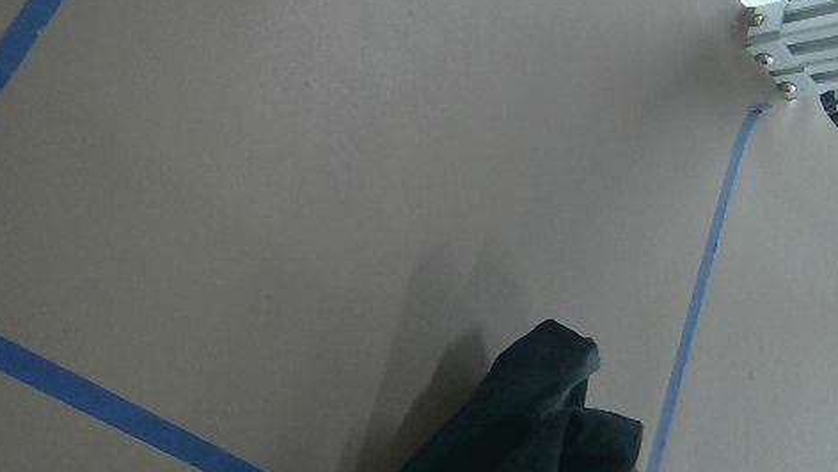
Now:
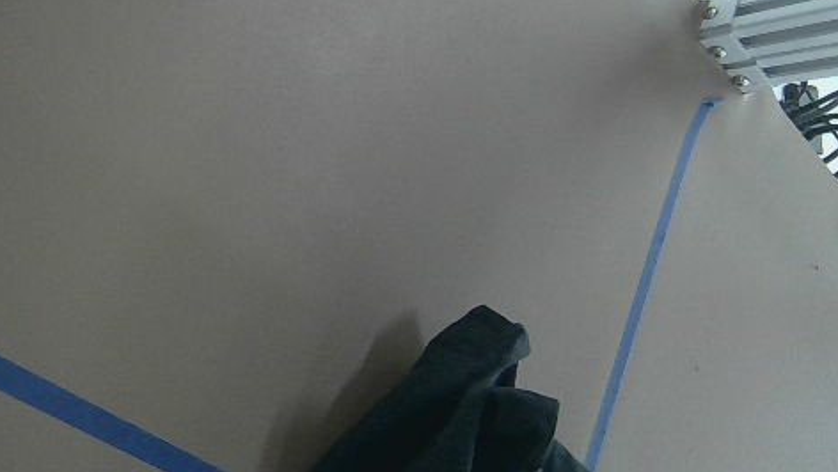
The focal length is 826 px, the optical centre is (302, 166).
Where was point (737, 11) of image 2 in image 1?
[785, 18]
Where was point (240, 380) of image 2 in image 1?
[315, 399]
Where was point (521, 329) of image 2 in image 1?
[592, 343]
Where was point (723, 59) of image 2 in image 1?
[770, 66]
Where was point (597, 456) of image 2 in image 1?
[657, 467]
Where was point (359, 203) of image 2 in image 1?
[424, 219]
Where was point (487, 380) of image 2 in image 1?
[558, 396]
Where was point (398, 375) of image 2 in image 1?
[465, 390]
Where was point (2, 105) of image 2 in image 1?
[85, 131]
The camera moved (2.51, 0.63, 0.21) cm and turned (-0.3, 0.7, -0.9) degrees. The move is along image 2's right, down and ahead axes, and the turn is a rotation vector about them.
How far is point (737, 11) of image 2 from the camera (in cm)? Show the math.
Match in image 1: (785, 18)
Lens distortion: small
With the camera's turn undone = (785, 18) rotated by (0.3, -0.7, 0.9) degrees = (774, 22)
Disparity in x = 774 - 737 = 37 px
Pixels from centre = 774 - 302 = 472 px
Depth = (focal length * move right - pixels from centre * move ahead) / disparity = (826 * 2.51 - 472 * 0.21) / 37 = (2073.26 - 99.12) / 37 = 1974.14 / 37 = 53.4 cm
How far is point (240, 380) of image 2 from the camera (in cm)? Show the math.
Match in image 1: (315, 399)
Lens distortion: small
With the camera's turn undone = (315, 399) rotated by (0.3, -0.7, 0.9) degrees = (301, 394)
Disparity in x = 301 - 240 = 61 px
Pixels from centre = 301 - 302 = -1 px
Depth = (focal length * move right - pixels from centre * move ahead) / disparity = (826 * 2.51 - (-1) * 0.21) / 61 = (2073.26 - (-0.21)) / 61 = 2073.47 / 61 = 34.0 cm
